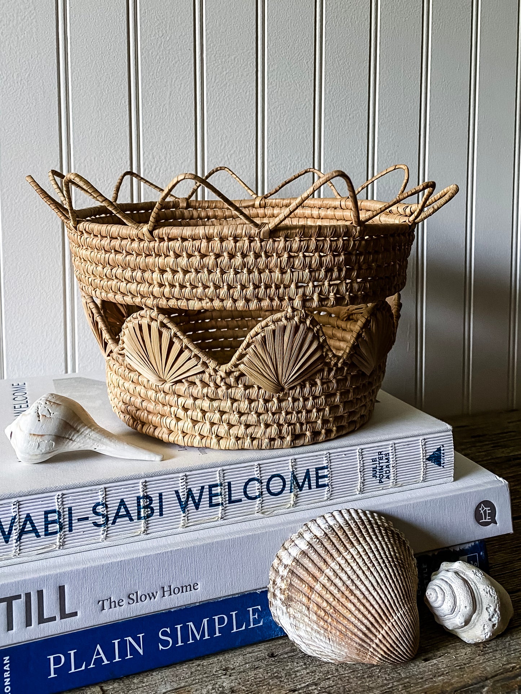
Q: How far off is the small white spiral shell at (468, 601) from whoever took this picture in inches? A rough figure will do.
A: about 20 in
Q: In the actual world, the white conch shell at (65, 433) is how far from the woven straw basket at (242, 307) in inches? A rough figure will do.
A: about 4 in
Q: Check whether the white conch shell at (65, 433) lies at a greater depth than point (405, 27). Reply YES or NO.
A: NO
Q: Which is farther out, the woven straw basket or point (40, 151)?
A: point (40, 151)
